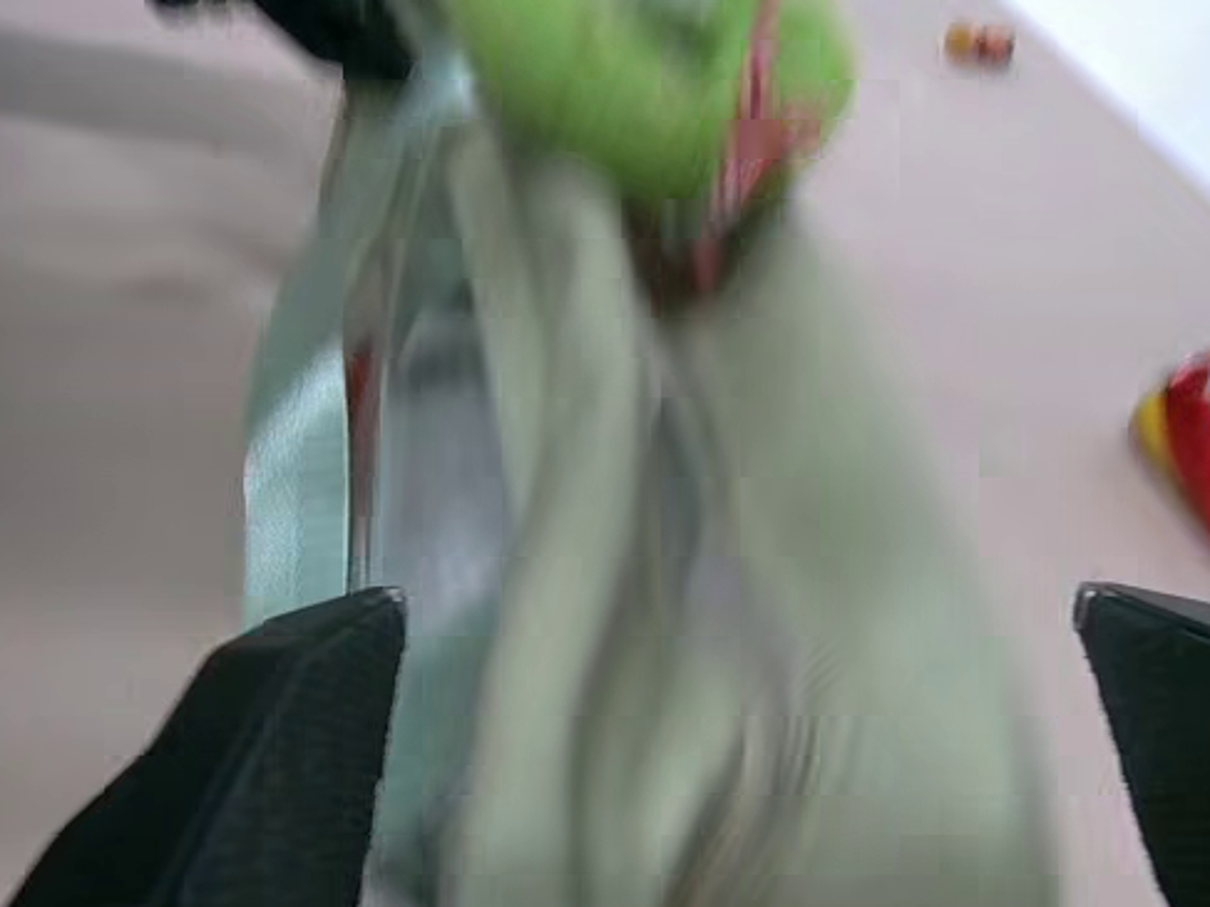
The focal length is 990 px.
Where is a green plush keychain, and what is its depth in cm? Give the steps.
Pixel: (619, 75)
Edge pixels: (468, 51), (845, 100)
Span in pixels = √((845 − 468)² + (100 − 51)²) = 380 px
Real span ≈ 6.0 cm
Depth = focal length × real span / span in pixels = 990 × 6.0 / 380 = 15.6 cm
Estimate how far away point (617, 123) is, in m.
0.145
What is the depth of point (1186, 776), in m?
0.084
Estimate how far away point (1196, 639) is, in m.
0.082
